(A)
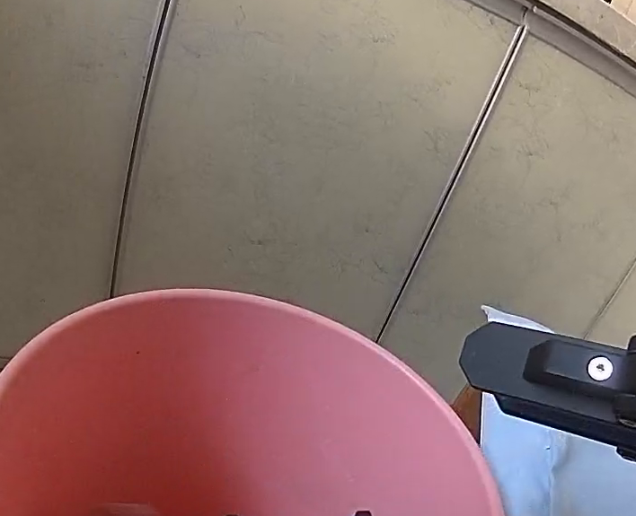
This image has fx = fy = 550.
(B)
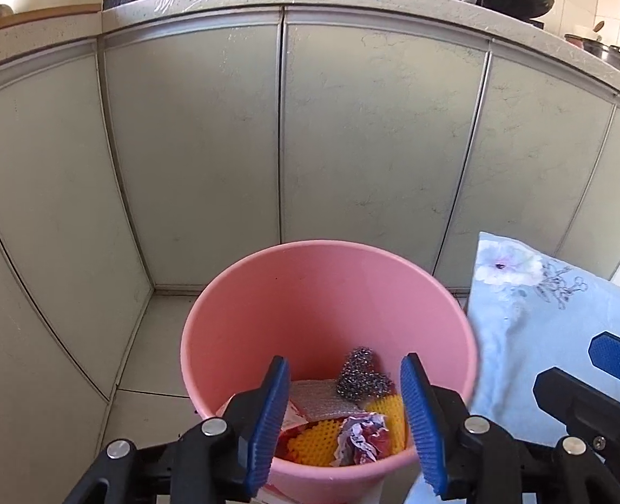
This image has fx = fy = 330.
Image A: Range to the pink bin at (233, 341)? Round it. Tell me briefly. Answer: It's 30 cm away.
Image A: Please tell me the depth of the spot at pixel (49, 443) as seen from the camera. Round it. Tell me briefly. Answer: About 22 cm.
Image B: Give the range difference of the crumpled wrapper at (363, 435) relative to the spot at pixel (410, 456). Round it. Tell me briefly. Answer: Roughly 14 cm farther from the camera.
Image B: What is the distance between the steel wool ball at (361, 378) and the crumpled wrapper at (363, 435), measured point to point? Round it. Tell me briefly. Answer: Somewhere around 8 cm.
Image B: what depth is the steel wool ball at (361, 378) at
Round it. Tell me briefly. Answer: The camera is 37 cm from the steel wool ball at (361, 378).
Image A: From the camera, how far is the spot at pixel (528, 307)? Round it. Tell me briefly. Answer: Around 87 cm.
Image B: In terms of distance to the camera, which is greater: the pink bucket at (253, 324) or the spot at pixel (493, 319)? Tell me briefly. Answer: That would be the pink bucket at (253, 324).
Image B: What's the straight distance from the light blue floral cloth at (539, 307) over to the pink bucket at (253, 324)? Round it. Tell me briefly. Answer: 29 cm
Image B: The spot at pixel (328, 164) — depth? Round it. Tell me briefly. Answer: 68 cm from the camera.
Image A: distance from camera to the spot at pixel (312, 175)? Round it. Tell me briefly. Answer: It's about 68 cm away.
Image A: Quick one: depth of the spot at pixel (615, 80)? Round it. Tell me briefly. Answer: Its depth is about 67 cm.
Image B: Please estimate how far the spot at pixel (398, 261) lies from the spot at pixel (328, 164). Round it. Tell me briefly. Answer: They're about 42 cm apart.
